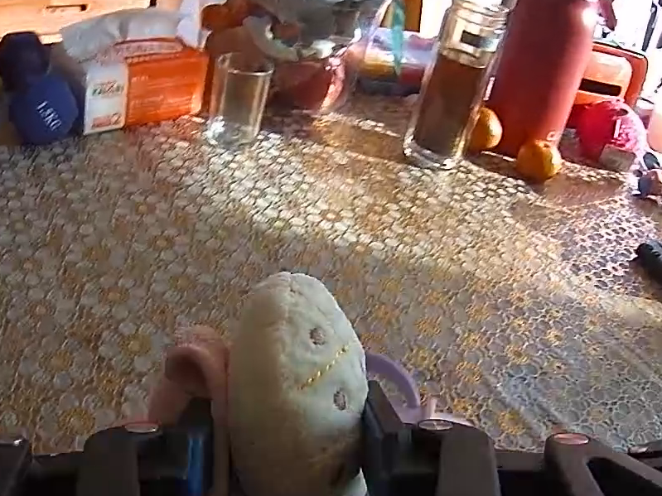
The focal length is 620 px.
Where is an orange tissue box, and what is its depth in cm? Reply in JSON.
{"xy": [137, 79], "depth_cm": 54.2}
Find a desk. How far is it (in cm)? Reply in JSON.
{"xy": [46, 278], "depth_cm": 39.2}
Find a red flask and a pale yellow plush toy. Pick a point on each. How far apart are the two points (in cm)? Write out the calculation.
Red flask: pixel (543, 46), depth ≈ 61.8 cm
Pale yellow plush toy: pixel (297, 411), depth ≈ 11.8 cm
Gap across the image ≈ 38.0 cm
Depth gap = 61.8 − 11.8 = 50.0 cm
Total distance = √(gap across the image² + depth gap²) = √(38.0² + 50.0²) = 62.8 cm
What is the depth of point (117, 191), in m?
0.487
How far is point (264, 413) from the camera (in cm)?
11.9
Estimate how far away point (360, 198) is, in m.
0.547
